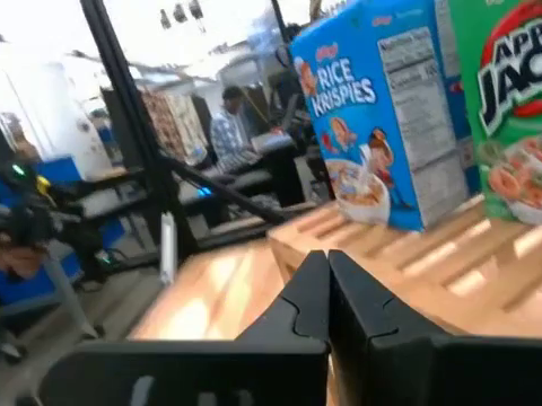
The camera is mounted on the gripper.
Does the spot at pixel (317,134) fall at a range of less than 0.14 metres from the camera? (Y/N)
N
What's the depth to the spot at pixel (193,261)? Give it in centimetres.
The camera is 81.6 centimetres from the spot at pixel (193,261).
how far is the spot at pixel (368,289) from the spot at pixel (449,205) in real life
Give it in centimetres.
About 14.2 centimetres, straight-line.
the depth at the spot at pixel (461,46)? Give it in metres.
I'd say 0.163 metres.
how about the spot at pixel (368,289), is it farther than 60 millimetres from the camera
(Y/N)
Y
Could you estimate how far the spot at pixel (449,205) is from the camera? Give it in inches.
Around 7.7 inches.
